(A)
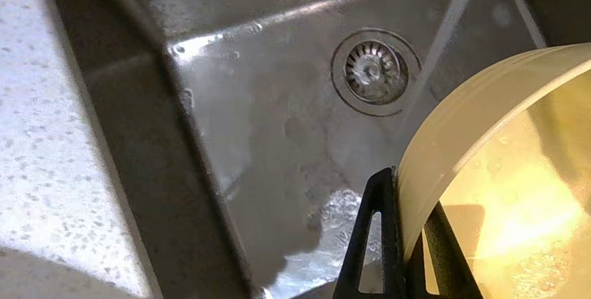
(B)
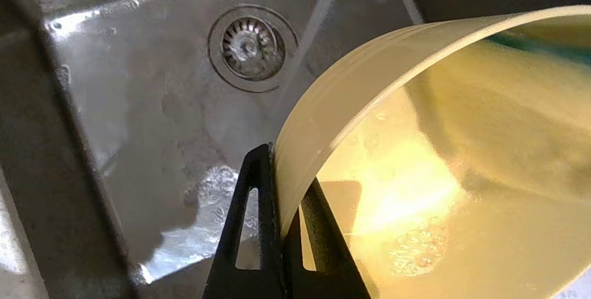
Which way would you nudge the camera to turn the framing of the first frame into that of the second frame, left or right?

Right

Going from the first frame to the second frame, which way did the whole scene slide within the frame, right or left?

Left

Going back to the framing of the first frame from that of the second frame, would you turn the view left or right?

Left

